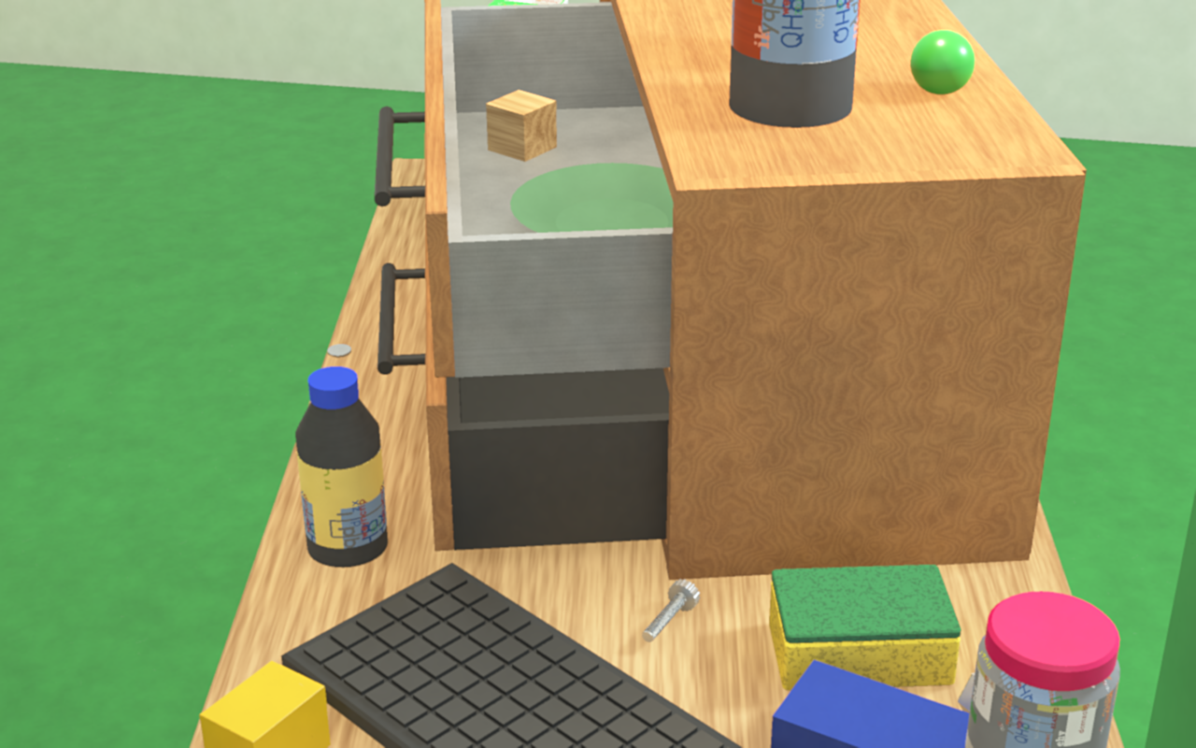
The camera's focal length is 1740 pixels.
dist the plate at (595, 199) to the block at (269, 712)? Answer: Around 475 mm.
what is distance of the jar at (1045, 675) to the camera Answer: Around 802 mm.
Pick the nearer of the bottle at (341, 472) and the block at (269, 712). Answer: The block.
